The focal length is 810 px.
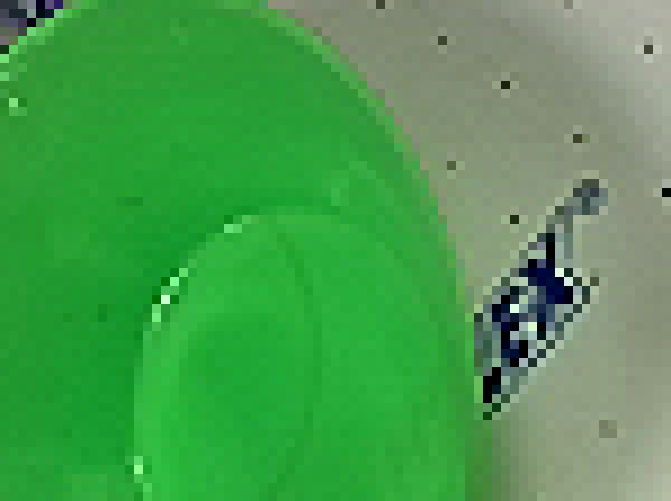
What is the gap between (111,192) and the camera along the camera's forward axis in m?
0.26

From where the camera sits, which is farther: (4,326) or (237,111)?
(4,326)

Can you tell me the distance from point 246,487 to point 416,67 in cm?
13.9

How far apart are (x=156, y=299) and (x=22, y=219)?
5.2cm

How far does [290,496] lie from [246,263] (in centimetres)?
7.4

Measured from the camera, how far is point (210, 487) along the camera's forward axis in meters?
0.26

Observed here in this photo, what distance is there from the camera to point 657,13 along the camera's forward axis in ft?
0.64

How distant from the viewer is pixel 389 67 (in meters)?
0.24

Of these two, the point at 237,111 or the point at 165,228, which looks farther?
the point at 165,228

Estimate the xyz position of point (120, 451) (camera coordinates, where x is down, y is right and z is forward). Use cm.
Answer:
(7.1, -7.5, 28.1)

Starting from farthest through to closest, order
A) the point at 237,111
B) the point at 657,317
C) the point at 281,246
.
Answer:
the point at 281,246 → the point at 237,111 → the point at 657,317

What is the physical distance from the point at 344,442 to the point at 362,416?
0.01m

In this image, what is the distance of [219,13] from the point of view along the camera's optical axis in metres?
0.18

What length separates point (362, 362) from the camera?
231 mm

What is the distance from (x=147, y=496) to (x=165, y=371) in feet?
0.14

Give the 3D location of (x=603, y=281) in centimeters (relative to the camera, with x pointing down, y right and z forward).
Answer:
(0.8, 6.4, 19.3)

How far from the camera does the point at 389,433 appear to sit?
0.22m

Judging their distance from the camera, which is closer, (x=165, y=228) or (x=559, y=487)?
(x=559, y=487)

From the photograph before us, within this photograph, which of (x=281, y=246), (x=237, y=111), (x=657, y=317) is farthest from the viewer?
(x=281, y=246)

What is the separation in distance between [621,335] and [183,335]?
147mm

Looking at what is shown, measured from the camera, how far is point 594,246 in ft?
0.64

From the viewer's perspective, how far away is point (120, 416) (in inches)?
11.13

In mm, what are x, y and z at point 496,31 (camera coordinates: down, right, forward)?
(-60, 44, 224)
